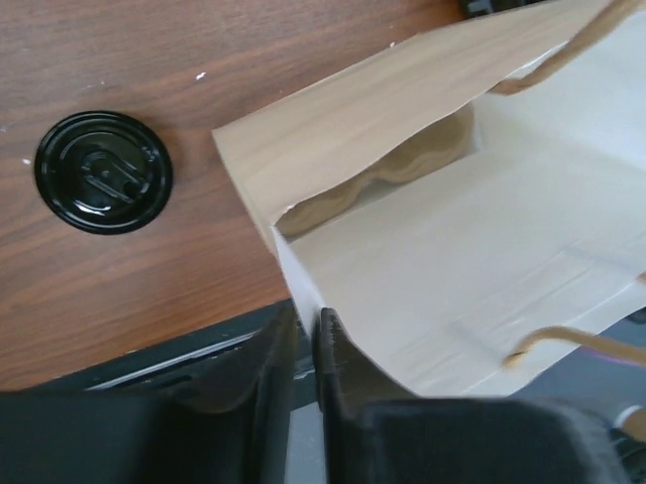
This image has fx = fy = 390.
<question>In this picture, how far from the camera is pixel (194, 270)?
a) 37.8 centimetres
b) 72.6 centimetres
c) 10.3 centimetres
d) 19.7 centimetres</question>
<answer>a) 37.8 centimetres</answer>
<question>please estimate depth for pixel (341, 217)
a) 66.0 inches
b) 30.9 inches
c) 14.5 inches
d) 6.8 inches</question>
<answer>c) 14.5 inches</answer>
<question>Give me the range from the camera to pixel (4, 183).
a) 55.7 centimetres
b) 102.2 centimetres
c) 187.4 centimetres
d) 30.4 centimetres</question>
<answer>d) 30.4 centimetres</answer>
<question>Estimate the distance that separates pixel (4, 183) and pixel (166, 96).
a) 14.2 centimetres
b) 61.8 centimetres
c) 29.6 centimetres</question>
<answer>a) 14.2 centimetres</answer>
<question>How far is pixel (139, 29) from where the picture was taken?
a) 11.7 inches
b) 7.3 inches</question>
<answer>a) 11.7 inches</answer>
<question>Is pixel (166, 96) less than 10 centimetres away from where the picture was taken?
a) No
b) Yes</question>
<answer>a) No</answer>
